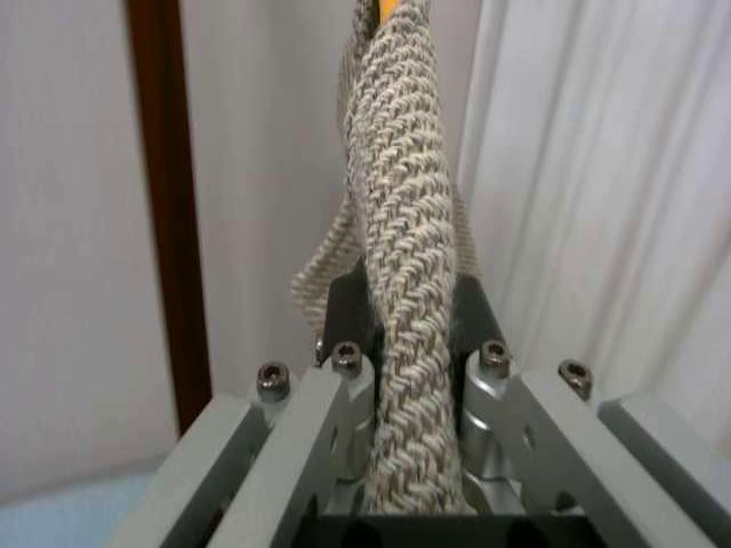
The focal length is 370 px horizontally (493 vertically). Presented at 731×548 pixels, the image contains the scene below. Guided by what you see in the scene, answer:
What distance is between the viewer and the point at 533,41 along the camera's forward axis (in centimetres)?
43.9

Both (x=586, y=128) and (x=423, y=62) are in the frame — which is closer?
(x=423, y=62)

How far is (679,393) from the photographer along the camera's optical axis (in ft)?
1.38

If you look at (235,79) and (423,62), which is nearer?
(423,62)

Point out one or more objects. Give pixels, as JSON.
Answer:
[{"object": "grey knit garment", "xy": [400, 206]}]

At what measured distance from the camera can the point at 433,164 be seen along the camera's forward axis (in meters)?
0.12

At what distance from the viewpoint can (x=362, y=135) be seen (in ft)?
0.41

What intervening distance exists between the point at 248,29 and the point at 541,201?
14.81 inches

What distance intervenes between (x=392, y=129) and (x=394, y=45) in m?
0.03

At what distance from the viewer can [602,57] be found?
39.5 centimetres

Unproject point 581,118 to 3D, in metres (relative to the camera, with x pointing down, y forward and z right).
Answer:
(-0.132, 0.413, 0.246)

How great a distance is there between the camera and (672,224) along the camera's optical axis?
1.385 feet

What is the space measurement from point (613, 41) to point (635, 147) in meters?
0.09

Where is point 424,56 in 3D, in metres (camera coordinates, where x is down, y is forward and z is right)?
(-0.056, 0.127, 0.021)

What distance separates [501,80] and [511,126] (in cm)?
4.6

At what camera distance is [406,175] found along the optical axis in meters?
0.11

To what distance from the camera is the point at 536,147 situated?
1.504ft
